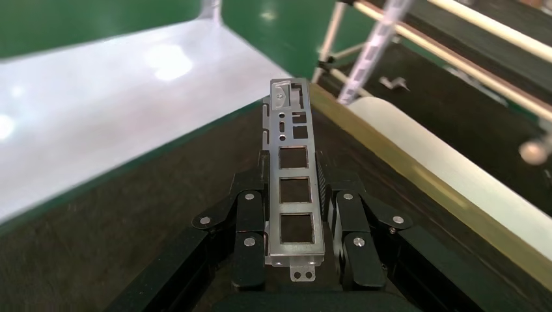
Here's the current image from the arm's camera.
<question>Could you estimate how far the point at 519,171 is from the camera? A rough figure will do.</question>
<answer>Approximately 46 inches.</answer>
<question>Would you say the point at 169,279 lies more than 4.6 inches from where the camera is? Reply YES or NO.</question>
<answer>NO</answer>
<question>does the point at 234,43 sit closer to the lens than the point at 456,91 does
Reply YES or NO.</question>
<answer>YES</answer>
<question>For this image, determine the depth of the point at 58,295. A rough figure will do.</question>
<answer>Somewhere near 10 inches.</answer>
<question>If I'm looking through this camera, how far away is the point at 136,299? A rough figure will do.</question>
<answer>About 3 inches from the camera.</answer>
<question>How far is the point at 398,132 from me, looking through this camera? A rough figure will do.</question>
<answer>19 inches, roughly.</answer>
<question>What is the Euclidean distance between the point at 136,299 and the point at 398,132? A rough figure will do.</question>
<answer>It comes to 19 inches.</answer>
